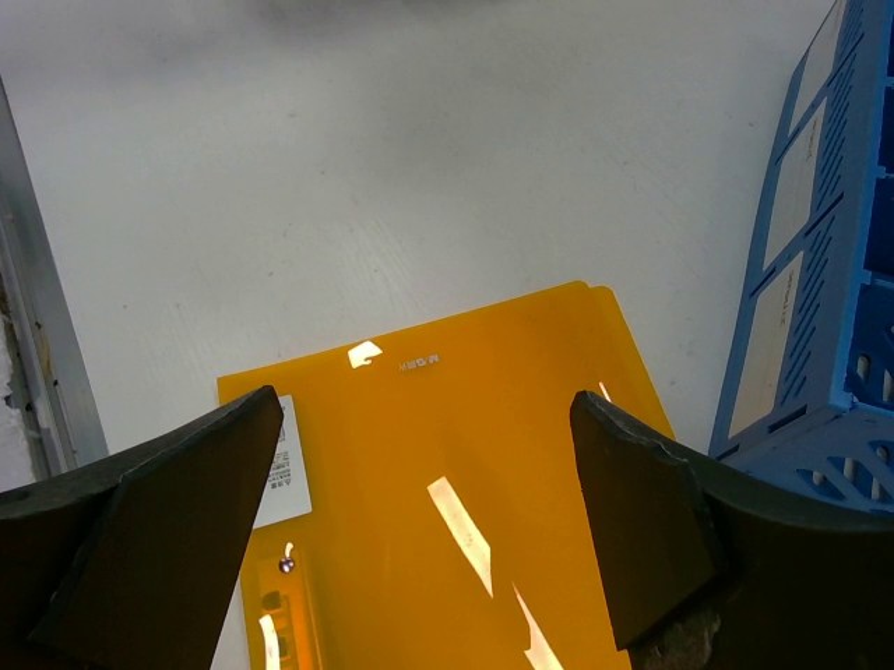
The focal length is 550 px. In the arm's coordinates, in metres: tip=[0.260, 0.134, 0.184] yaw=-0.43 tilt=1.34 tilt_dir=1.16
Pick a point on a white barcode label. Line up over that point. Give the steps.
White barcode label: pixel (287, 494)
Going straight down, the gripper lands at: (452, 505)
Gap right in the image ~ -0.090 m
Gap up in the image ~ 0.005 m
Image right, in the arm's axes = (cos(yaw), sin(yaw)) = (cos(-0.43), sin(-0.43)) = (0.909, -0.417)
Image up, in the arm's axes = (-sin(yaw), cos(yaw)) = (0.417, 0.909)
Move = gap right * image right + gap up * image up = -0.090 * (0.909, -0.417) + 0.005 * (0.417, 0.909) = (-0.080, 0.042) m
Goal = tip + move = (0.260, 0.134) + (-0.080, 0.042) = (0.180, 0.176) m
Length of the move = sqrt((-0.080)**2 + 0.042**2) = 0.090 m
Lined up already (within 0.02 m)? 0.090 >= 0.02, so no
